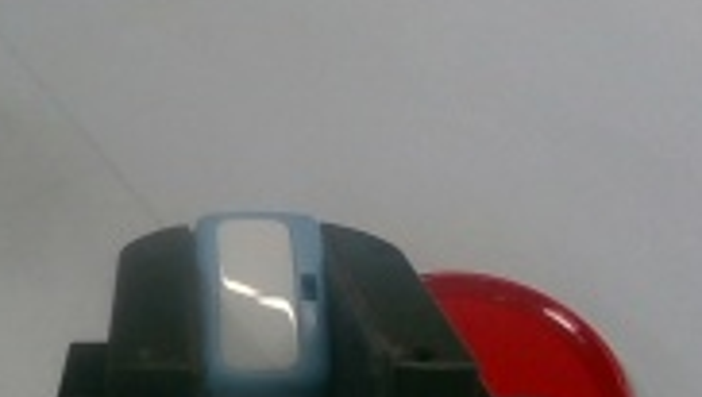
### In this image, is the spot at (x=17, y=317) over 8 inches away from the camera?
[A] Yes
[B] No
A

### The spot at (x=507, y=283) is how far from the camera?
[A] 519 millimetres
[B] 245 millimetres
B

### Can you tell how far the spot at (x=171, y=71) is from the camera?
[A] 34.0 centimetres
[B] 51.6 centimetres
A

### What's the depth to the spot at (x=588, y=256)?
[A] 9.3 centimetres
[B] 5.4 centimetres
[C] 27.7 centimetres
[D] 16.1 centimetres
C

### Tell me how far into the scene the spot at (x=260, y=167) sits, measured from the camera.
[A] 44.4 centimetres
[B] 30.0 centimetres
B

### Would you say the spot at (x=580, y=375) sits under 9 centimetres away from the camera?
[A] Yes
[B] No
B

